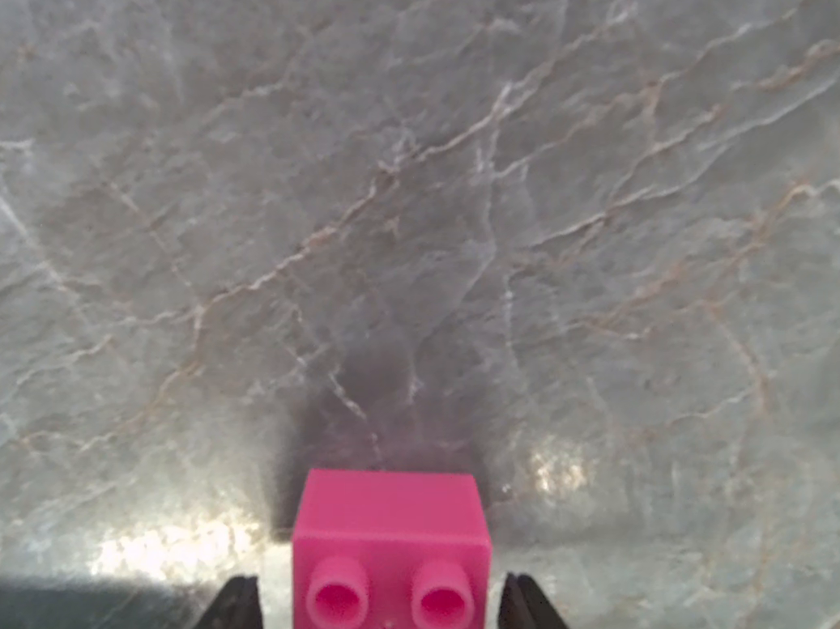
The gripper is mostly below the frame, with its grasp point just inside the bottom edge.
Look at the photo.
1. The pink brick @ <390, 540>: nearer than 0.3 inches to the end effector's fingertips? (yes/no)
no
